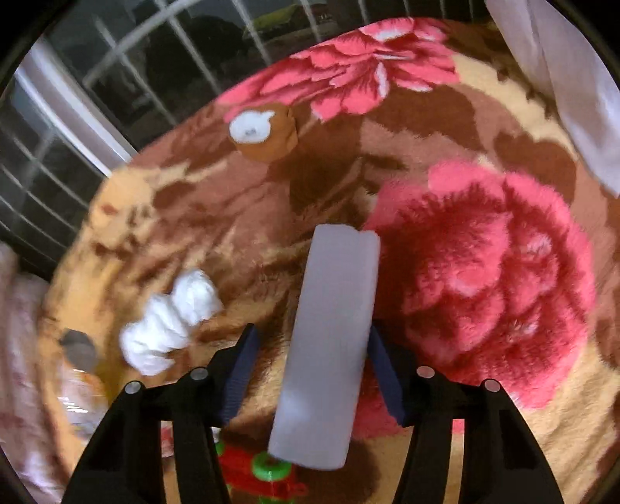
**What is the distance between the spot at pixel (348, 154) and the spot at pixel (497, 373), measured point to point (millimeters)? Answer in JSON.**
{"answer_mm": 173}

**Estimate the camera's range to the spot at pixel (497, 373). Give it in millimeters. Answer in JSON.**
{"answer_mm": 85}

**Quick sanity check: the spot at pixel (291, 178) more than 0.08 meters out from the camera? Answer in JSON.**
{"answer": true}

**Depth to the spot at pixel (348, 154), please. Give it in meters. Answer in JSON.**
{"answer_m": 0.164}

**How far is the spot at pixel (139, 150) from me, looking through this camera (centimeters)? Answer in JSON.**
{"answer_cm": 28.0}

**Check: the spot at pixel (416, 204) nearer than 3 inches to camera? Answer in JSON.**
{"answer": false}

